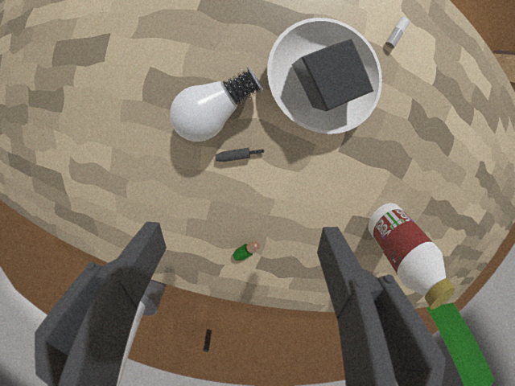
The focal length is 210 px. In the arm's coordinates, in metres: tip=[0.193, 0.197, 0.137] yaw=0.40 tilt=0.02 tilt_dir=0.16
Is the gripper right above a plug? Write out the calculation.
Plug: at (236, 154)
Where the gripper would land: (246, 173)
Offset right in the image ≈ -0.009 m
Offset up in the image ≈ 0.022 m
Image right, in the arm's axes = (cos(yaw), sin(yaw)) = (cos(0.40), sin(0.40)) = (0.921, 0.389)
Image up, in the arm's axes = (-sin(yaw), cos(yaw)) = (-0.389, 0.921)
Move = offset right × image right + offset up × image up = -0.009 × (0.921, 0.389) + 0.022 × (-0.389, 0.921) = (-0.017, 0.017) m
New position = tip + move = (0.193, 0.197) + (-0.017, 0.017) = (0.176, 0.214) m
Length of the move = √((-0.017)² + 0.017²) = 0.024 m
Lined up (within 0.02 m)? 0.024 ≥ 0.02, so no
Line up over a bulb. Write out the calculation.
Bulb: at (211, 105)
Where the gripper would land: (246, 173)
Offset right in the image ≈ -0.025 m
Offset up in the image ≈ 0.070 m
Image right, in the arm's axes = (cos(yaw), sin(yaw)) = (cos(0.40), sin(0.40)) = (0.921, 0.389)
Image up, in the arm's axes = (-sin(yaw), cos(yaw)) = (-0.389, 0.921)
Move = offset right × image right + offset up × image up = -0.025 × (0.921, 0.389) + 0.070 × (-0.389, 0.921) = (-0.050, 0.055) m
New position = tip + move = (0.193, 0.197) + (-0.050, 0.055) = (0.143, 0.252) m
Length of the move = √((-0.050)² + 0.055²) = 0.074 m
Lined up to begin with (within 0.02 m)? 0.074 ≥ 0.02, so no
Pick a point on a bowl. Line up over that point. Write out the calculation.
Bowl: at (293, 89)
Where the gripper would land: (246, 173)
Offset right in the image ≈ 0.041 m
Offset up in the image ≈ 0.085 m
Image right, in the arm's axes = (cos(yaw), sin(yaw)) = (cos(0.40), sin(0.40)) = (0.921, 0.389)
Image up, in the arm's axes = (-sin(yaw), cos(yaw)) = (-0.389, 0.921)
Move = offset right × image right + offset up × image up = 0.041 × (0.921, 0.389) + 0.085 × (-0.389, 0.921) = (0.005, 0.094) m
New position = tip + move = (0.193, 0.197) + (0.005, 0.094) = (0.198, 0.291) m
Length of the move = √(0.005² + 0.094²) = 0.094 m
Lined up to begin with (within 0.02 m)? 0.094 ≥ 0.02, so no
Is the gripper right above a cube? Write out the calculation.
Cube: at (333, 75)
Where the gripper would land: (246, 173)
Offset right in the image ≈ 0.062 m
Offset up in the image ≈ 0.096 m
Image right, in the arm's axes = (cos(yaw), sin(yaw)) = (cos(0.40), sin(0.40)) = (0.921, 0.389)
Image up, in the arm's axes = (-sin(yaw), cos(yaw)) = (-0.389, 0.921)
Move = offset right × image right + offset up × image up = 0.062 × (0.921, 0.389) + 0.096 × (-0.389, 0.921) = (0.020, 0.113) m
New position = tip + move = (0.193, 0.197) + (0.020, 0.113) = (0.213, 0.310) m
Length of the move = √(0.020² + 0.113²) = 0.115 m
Lined up (within 0.02 m)? 0.115 ≥ 0.02, so no
